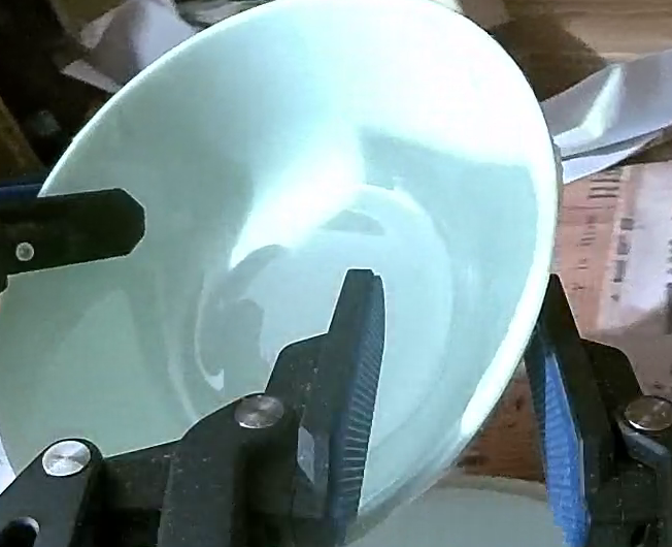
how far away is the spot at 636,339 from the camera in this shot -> 0.247 meters
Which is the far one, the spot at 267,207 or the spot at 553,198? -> the spot at 267,207
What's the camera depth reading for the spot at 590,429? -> 0.077 meters
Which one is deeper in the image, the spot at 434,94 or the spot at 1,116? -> the spot at 1,116
